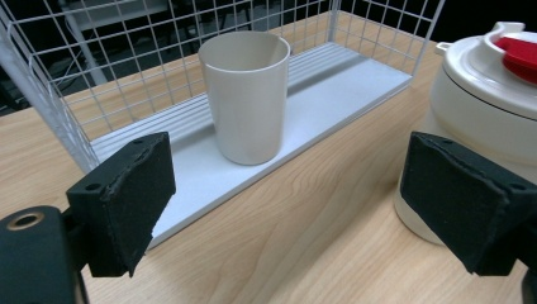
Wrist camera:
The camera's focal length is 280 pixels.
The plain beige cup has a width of 6.7 centimetres.
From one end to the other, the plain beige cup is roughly 11.7 centimetres.
